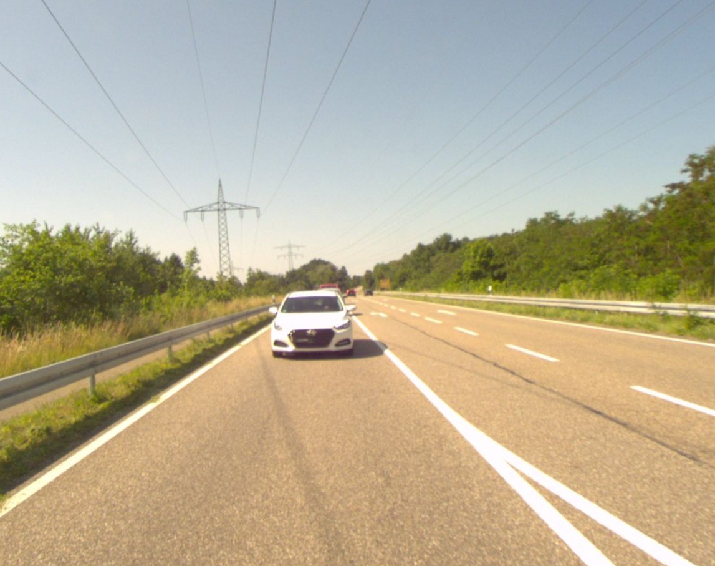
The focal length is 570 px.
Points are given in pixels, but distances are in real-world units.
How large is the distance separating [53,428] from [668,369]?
9982 millimetres

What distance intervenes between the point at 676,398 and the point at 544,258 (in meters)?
42.7

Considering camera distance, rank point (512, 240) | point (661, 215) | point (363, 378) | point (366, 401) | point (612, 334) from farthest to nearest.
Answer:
point (512, 240) > point (661, 215) > point (612, 334) > point (363, 378) > point (366, 401)

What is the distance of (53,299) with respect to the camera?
17.4 m

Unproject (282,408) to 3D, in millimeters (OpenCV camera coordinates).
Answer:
(-1091, 1754, 7843)

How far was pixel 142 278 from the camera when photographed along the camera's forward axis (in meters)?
44.5

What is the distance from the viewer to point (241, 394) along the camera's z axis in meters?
9.04

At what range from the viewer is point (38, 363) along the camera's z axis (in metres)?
11.7

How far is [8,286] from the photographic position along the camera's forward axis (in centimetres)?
1682

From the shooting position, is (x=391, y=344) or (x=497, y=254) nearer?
(x=391, y=344)

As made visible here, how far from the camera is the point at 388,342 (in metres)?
16.4

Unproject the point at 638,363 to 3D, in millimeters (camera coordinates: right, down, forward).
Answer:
(5240, 1535, 11319)

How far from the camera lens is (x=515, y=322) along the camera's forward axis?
75.3 feet

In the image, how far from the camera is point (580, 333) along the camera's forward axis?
17.3 m

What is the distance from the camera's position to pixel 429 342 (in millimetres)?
16102

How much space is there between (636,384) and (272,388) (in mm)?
5724

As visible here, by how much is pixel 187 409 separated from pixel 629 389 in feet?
21.2

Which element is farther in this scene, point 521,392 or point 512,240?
point 512,240

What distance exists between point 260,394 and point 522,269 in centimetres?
5104

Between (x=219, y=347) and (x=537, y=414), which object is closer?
(x=537, y=414)

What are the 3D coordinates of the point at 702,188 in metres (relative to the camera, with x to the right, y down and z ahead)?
(16.21, -4.46, 28.97)

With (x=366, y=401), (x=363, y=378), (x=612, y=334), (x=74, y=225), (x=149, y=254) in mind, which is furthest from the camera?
(x=149, y=254)

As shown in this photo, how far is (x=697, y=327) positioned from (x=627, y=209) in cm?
2268
